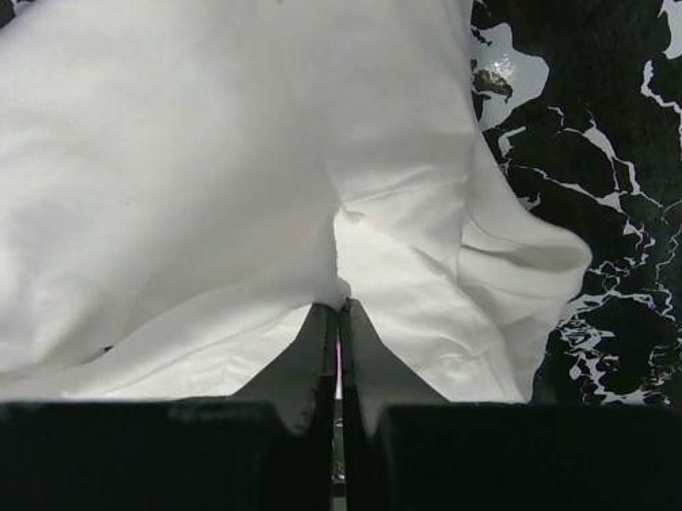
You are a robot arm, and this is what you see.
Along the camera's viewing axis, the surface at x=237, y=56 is 16.3 centimeters out.
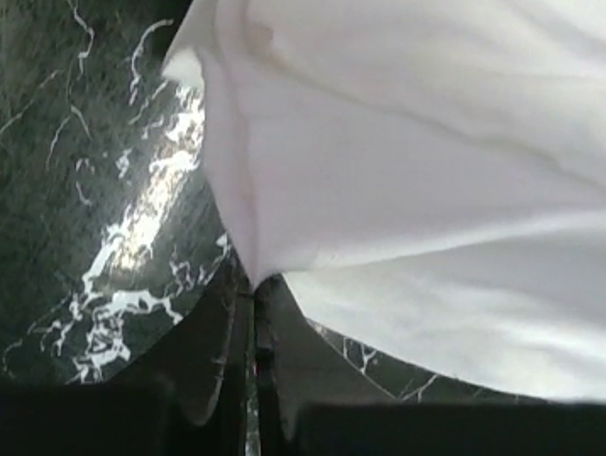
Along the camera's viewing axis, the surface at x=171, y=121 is 29.3 centimeters out.
